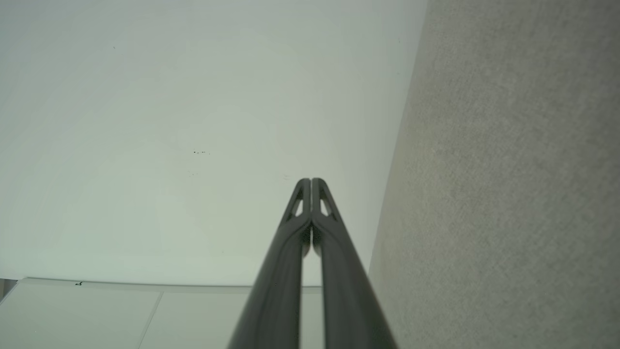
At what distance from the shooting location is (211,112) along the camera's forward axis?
1.929 feet

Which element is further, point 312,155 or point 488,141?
point 312,155

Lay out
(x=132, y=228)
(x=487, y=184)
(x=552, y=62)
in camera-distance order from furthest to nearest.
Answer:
(x=132, y=228), (x=487, y=184), (x=552, y=62)

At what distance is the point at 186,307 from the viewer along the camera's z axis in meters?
0.831

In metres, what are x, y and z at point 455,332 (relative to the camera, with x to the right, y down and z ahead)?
(0.140, 0.154, 0.217)

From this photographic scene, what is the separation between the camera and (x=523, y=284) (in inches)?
5.87

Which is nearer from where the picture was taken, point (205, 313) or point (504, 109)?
point (504, 109)

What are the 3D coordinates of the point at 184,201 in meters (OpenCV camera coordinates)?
(-0.377, 0.091, 0.711)

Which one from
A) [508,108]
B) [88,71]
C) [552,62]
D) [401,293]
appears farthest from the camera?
[88,71]

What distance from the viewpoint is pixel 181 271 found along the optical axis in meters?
0.870

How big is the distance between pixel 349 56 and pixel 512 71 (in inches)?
16.88

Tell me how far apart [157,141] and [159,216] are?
26.6 centimetres

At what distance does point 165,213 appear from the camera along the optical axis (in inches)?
28.84

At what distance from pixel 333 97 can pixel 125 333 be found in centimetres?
99.4

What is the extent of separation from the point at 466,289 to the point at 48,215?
1132 millimetres

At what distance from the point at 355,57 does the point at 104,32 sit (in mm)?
558

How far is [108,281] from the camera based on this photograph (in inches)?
35.25

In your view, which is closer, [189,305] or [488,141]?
[488,141]

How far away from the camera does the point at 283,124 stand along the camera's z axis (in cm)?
61.5

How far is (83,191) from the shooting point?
68.9 cm

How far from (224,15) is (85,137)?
49.6 cm

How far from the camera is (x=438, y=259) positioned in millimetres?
244

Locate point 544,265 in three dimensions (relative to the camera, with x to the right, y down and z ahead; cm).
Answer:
(14.3, 5.7, 13.6)
